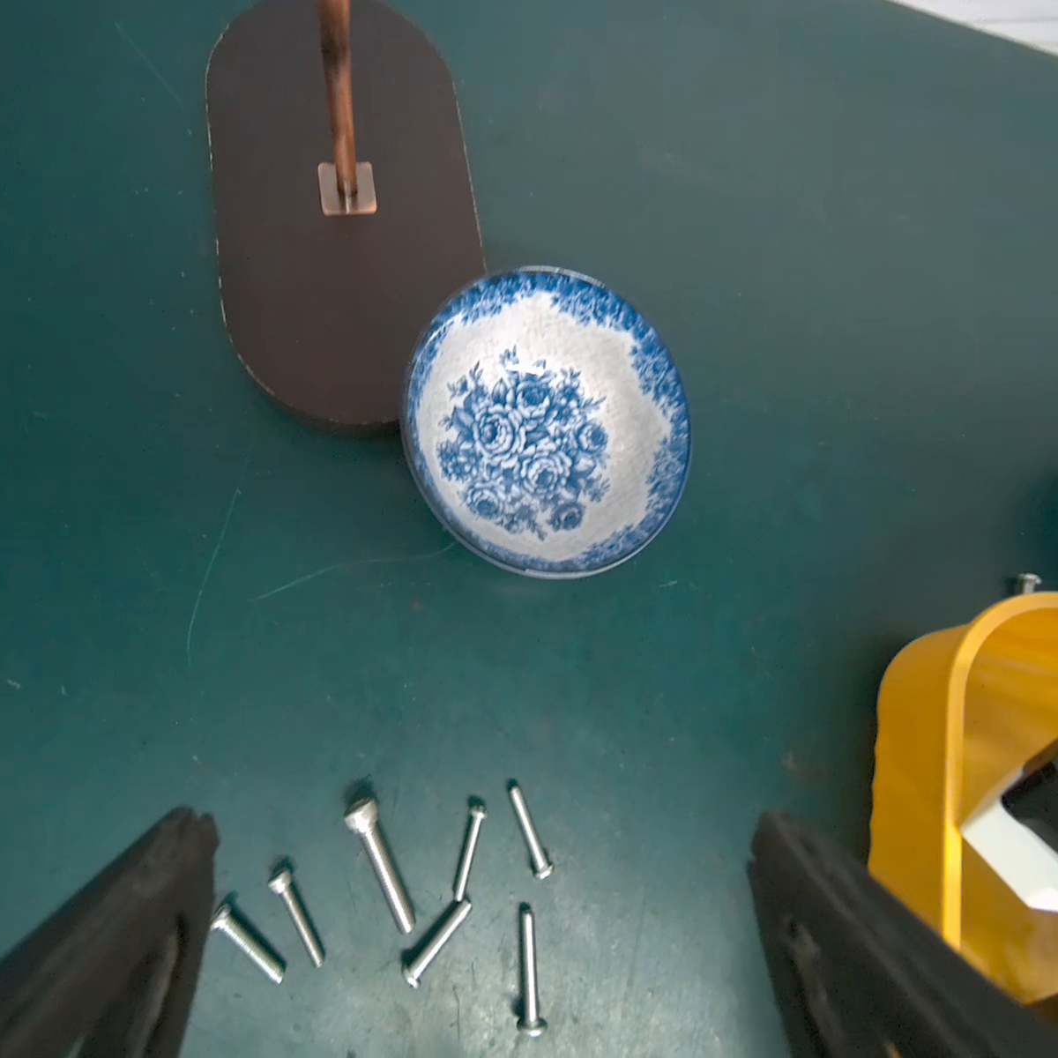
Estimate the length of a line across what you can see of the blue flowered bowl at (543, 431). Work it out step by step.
Real size: about 11.6 cm
Opposite edges: (487, 277), (604, 570)
Apparent size = sqrt((604 - 487)^2 + (570 - 277)^2) = 315 px
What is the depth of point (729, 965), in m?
0.245
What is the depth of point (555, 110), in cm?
32.8
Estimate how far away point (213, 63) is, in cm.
28.2
